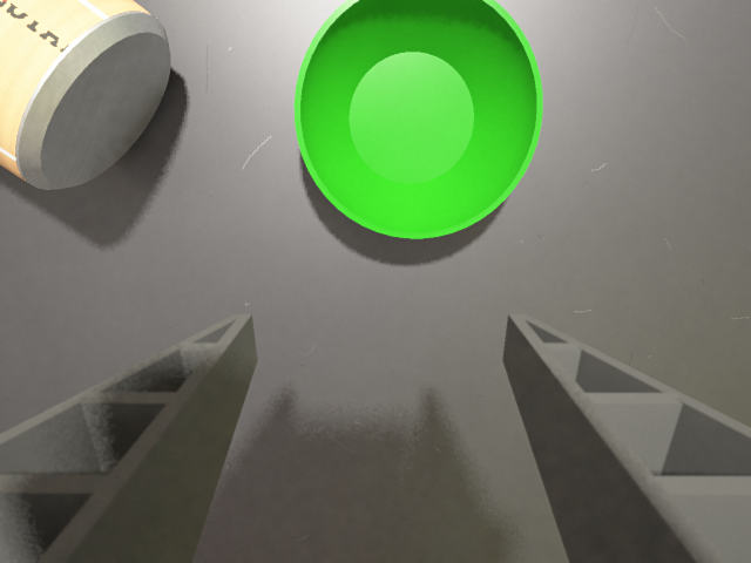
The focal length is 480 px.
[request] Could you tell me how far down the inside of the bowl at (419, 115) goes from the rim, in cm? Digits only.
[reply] 2.7
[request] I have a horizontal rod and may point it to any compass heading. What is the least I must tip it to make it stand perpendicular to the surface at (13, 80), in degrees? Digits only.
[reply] 89
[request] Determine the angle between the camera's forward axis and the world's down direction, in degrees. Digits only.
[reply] 15
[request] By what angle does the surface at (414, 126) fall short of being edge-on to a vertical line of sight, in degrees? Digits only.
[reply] 90
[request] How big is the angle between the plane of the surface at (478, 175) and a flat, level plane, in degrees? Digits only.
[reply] 53
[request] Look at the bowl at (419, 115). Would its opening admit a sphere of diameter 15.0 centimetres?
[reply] No
